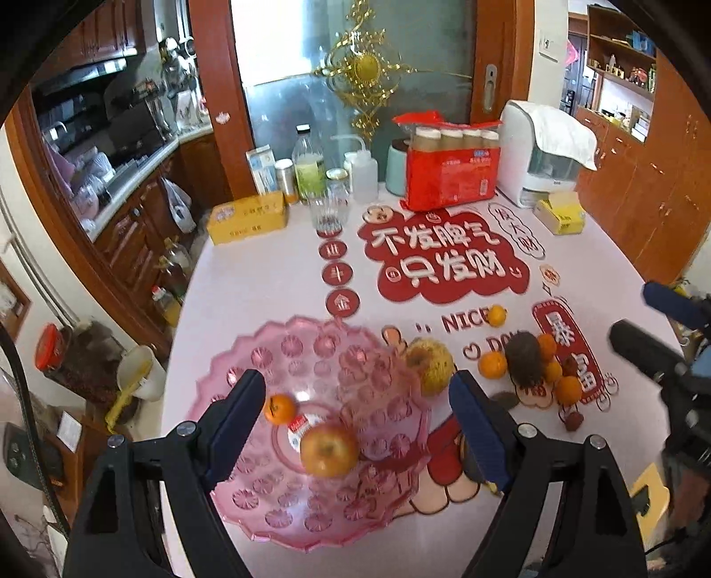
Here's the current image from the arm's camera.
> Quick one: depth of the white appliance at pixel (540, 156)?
Estimated at 0.489 metres.
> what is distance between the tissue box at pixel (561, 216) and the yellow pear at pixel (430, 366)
I get 0.571 metres.
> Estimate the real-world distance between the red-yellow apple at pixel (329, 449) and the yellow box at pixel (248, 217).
Around 0.495 metres.
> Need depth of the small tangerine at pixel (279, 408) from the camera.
Roughly 0.301 metres.
